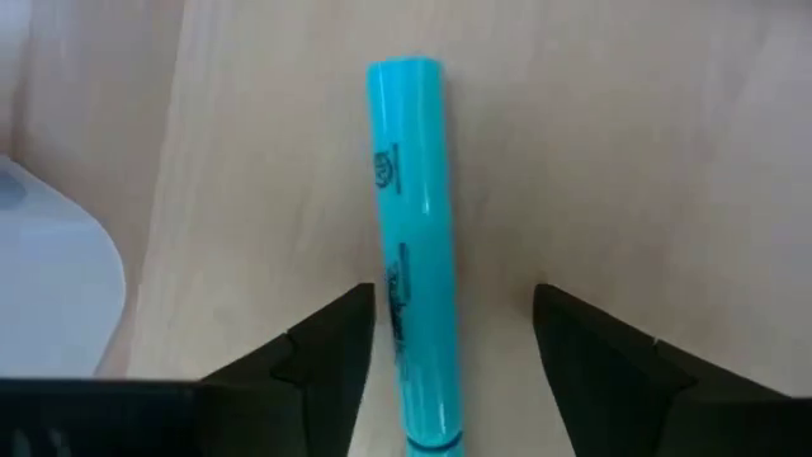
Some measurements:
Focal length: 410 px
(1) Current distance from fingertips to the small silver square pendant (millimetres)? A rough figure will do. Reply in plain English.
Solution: There isn't a small silver square pendant in this view.
(2) What is the two-direction offset between the gripper axis and the teal marker at column 412, row 241 (millimetres)? A rough figure will do. Reply in plain English.
Solution: Translate 9 millimeters to the left and 20 millimeters up.
